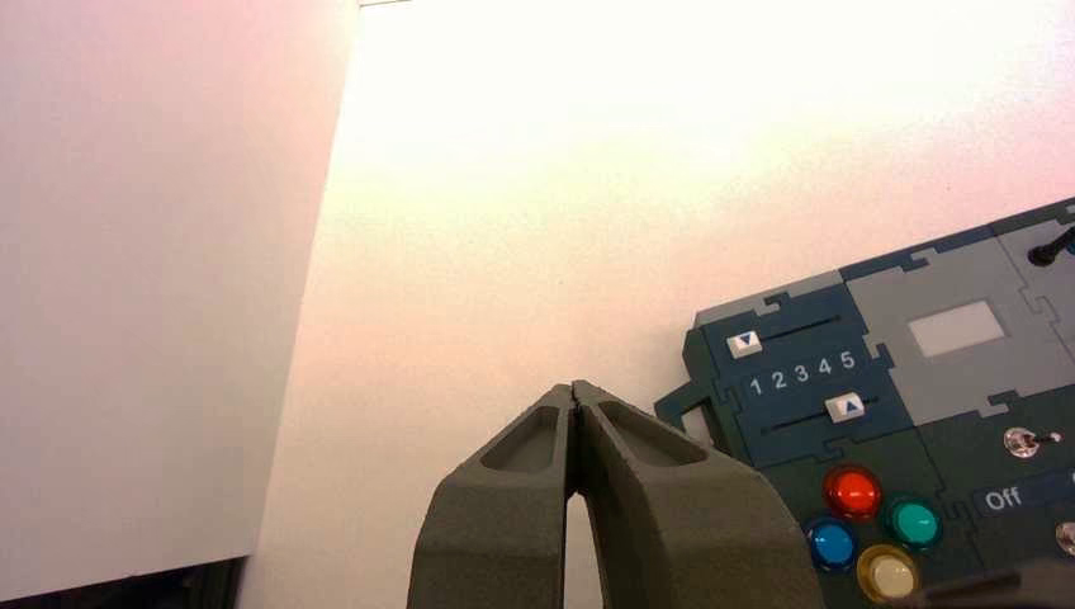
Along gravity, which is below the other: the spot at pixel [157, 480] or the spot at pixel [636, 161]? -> It's the spot at pixel [636, 161].
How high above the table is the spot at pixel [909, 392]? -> Its height is 3.4 inches.
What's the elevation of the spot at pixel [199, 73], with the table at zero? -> It's 6.8 inches up.
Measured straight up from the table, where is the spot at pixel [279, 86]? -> It's 3.7 inches up.
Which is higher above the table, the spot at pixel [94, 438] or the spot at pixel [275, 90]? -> The spot at pixel [94, 438] is higher.
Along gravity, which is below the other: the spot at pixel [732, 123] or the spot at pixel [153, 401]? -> The spot at pixel [732, 123] is lower.
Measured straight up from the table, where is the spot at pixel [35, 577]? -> It's 7.3 inches up.
